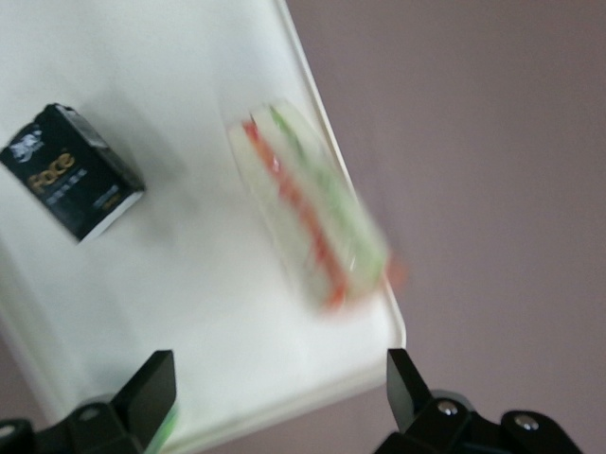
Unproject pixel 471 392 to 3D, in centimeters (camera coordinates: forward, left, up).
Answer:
(30.0, -13.6, -13.7)

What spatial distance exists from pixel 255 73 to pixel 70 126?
0.12m

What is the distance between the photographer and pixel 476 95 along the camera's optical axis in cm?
26.3

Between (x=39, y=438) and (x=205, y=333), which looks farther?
(x=205, y=333)

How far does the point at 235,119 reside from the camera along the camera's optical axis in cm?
25.8

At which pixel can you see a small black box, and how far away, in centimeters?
[70, 171], 22.9 centimeters

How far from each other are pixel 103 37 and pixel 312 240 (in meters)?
0.20

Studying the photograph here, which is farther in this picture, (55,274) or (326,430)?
(326,430)

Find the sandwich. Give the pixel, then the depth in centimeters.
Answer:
[309, 218], 25.9 centimeters

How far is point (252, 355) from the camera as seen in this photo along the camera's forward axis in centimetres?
28.4

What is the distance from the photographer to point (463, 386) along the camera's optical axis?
0.30 m

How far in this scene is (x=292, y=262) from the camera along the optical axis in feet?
0.88

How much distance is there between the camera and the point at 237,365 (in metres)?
0.28

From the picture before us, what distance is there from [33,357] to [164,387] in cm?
22.1

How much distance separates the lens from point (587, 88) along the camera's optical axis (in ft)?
0.87

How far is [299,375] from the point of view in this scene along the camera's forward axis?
288 mm

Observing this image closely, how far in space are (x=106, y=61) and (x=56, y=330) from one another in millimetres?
202

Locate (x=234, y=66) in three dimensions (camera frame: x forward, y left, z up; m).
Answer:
(0.252, 0.051, 0.112)

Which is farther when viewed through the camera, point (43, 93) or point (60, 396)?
point (60, 396)
